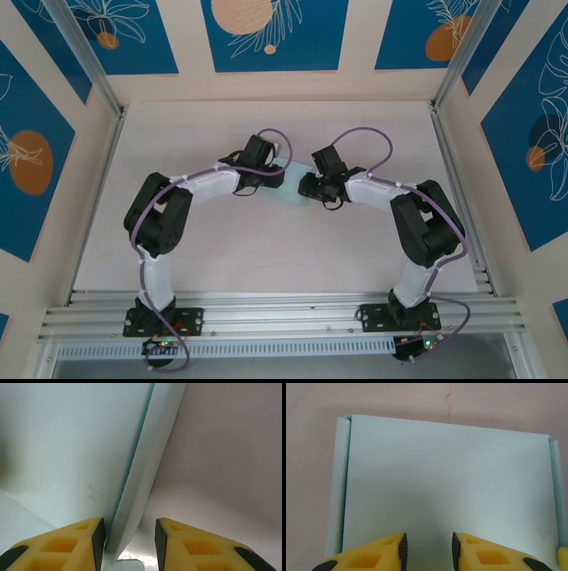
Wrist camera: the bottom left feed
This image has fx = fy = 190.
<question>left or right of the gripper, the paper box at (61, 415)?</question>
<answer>left</answer>
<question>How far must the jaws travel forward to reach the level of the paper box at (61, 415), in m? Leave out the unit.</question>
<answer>0.03</answer>
